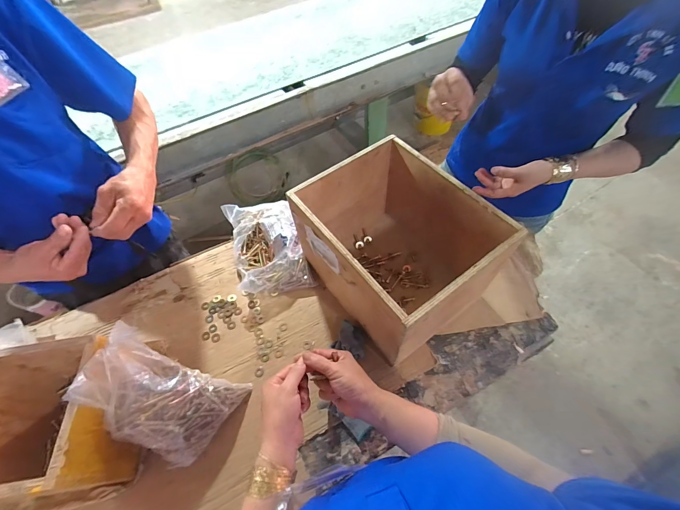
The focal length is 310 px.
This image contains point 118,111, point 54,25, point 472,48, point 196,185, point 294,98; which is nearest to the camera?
point 54,25

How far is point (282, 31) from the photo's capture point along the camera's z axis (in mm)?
2076

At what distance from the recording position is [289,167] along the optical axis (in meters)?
2.10

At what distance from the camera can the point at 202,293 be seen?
746 millimetres

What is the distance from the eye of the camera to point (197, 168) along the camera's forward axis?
1517 millimetres

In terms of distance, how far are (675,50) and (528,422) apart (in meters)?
1.33

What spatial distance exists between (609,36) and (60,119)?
94.6cm

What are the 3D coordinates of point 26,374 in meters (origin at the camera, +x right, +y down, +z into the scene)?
(-0.565, 0.216, 0.553)

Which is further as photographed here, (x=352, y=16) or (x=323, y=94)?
(x=352, y=16)

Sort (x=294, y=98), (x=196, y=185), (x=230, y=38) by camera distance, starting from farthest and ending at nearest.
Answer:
(x=230, y=38) > (x=196, y=185) > (x=294, y=98)

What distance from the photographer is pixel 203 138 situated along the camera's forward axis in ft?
4.58

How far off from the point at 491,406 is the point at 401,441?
1.16 metres

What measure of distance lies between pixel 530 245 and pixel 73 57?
0.99 m

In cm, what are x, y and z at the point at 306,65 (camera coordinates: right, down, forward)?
(-17.2, -97.9, 158.5)

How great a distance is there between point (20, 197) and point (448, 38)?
191.8 centimetres

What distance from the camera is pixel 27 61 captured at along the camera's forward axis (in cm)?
48.3

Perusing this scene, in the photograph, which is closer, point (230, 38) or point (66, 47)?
point (66, 47)

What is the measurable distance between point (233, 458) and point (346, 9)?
8.579 feet

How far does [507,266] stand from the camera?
73.5cm

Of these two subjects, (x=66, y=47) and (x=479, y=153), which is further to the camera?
(x=479, y=153)

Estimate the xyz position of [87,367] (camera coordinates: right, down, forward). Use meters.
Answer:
(-0.391, 0.174, 0.476)

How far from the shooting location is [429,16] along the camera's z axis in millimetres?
1875

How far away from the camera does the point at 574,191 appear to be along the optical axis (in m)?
2.13
